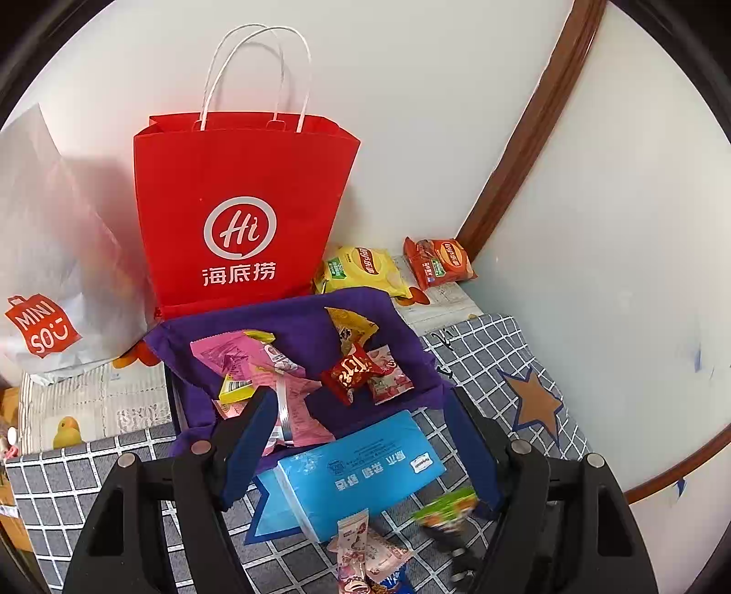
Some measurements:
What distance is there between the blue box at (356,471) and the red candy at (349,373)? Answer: It comes to 13.3 centimetres.
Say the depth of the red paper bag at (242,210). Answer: 26.2 centimetres from the camera.
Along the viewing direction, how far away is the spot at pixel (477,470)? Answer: 7.5 centimetres.
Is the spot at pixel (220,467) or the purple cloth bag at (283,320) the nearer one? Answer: The spot at pixel (220,467) is closer to the camera.
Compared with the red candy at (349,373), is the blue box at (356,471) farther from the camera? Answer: nope
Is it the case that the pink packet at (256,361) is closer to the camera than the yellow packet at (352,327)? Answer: yep
